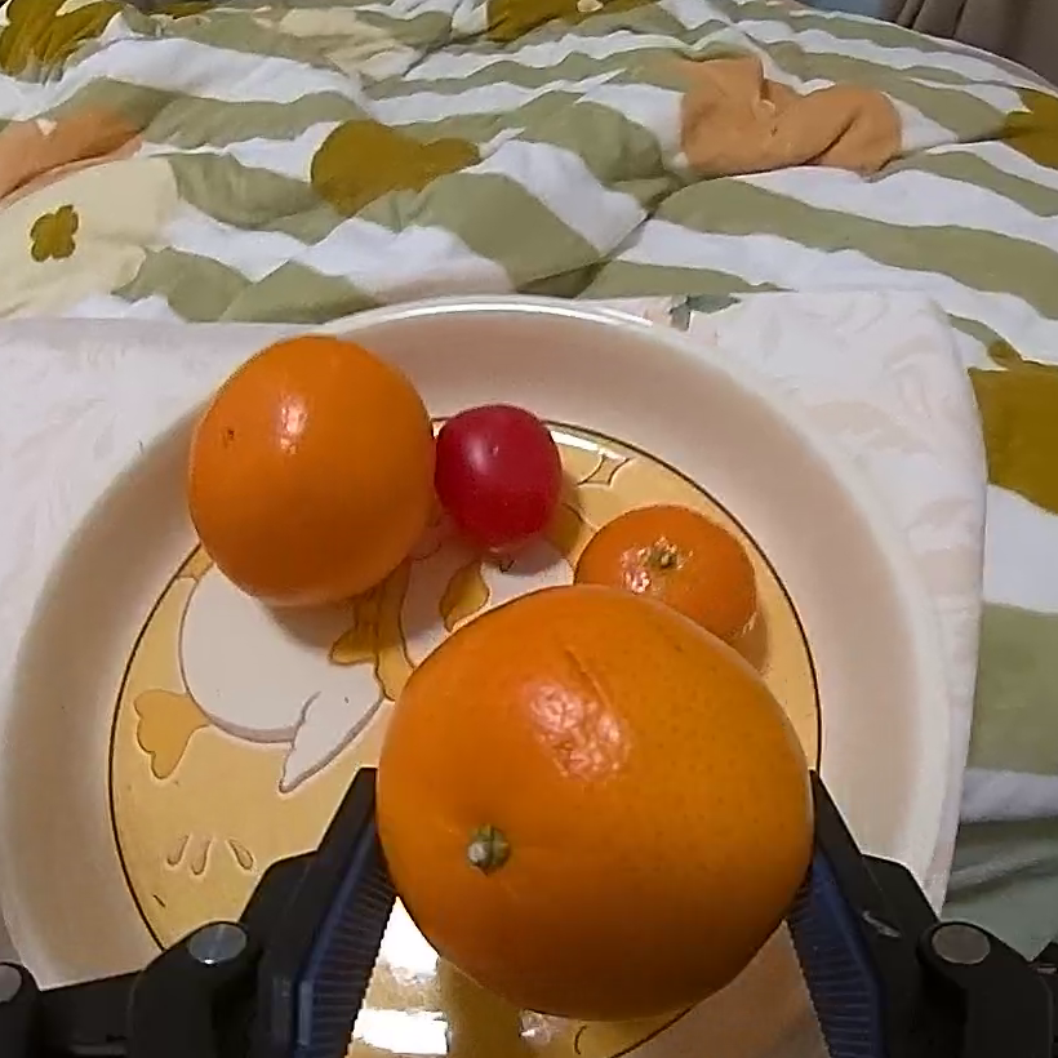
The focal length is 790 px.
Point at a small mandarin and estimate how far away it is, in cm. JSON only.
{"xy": [668, 570], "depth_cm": 14.7}
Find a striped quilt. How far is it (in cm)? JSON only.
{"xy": [582, 136], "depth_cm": 54.4}
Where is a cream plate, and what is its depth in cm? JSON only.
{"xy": [66, 639], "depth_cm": 15.8}
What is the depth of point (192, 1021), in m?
0.060
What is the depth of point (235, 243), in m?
0.590
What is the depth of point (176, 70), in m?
0.672
